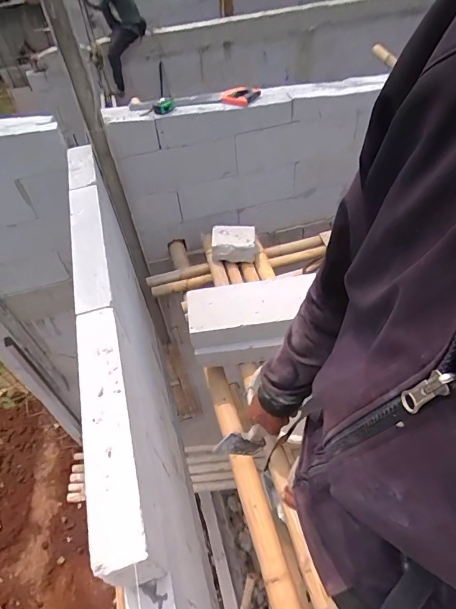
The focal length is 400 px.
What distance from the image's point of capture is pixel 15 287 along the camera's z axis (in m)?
2.027

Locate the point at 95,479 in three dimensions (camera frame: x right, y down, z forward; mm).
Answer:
(-256, 337, 776)

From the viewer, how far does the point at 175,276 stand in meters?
1.921

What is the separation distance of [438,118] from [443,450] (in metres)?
0.176

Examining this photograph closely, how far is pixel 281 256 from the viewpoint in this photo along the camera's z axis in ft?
6.362

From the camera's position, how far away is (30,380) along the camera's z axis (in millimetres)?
2474

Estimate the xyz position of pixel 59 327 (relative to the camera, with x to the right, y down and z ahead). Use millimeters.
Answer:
(-988, 137, 2361)

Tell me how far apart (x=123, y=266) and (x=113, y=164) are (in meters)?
0.490

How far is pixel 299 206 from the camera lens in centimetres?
209.3

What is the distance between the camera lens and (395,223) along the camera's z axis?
24.4 cm

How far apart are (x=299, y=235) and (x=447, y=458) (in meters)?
2.148

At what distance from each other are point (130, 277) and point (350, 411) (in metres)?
1.806

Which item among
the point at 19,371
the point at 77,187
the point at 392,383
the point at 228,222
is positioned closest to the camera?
the point at 392,383

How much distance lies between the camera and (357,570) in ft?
1.304

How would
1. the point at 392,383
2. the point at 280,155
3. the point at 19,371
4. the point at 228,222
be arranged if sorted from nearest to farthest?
the point at 392,383 < the point at 280,155 < the point at 228,222 < the point at 19,371

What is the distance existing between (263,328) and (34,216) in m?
1.177

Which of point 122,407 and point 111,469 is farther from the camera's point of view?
point 122,407

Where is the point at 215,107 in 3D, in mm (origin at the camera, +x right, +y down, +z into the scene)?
(-50, -807, 1653)

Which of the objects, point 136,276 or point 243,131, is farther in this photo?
point 136,276

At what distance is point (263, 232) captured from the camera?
2178 millimetres

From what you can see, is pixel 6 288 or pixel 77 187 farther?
pixel 6 288

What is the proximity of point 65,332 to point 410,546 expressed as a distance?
94.70 inches

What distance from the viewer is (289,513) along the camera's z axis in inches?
48.49
